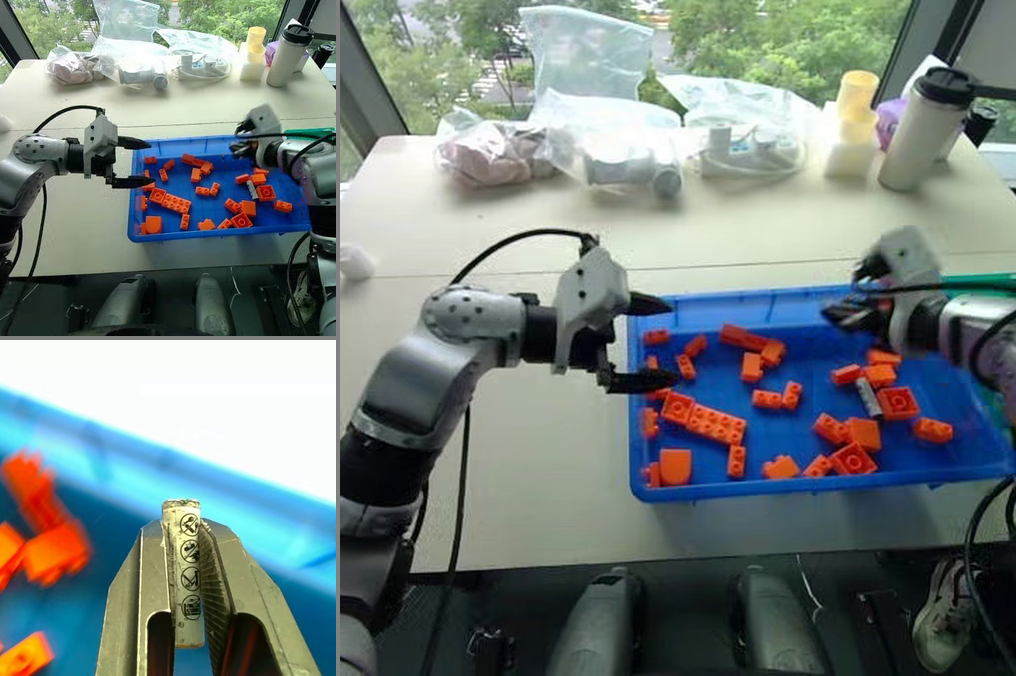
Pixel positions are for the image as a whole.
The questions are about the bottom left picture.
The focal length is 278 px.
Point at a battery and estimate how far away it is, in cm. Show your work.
Pixel: (185, 574)
Edge pixels: (180, 499), (185, 647)
Apparent size = √((185 - 180)² + (647 - 499)²) = 148 px
Physical size ≈ 4.7 cm
Distance from the camera = focal length · physical size / apparent size = 278 · 4.7 / 148 = 8.8 cm
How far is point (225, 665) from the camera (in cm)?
6.6
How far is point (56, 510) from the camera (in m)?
0.170
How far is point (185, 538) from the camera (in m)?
0.091
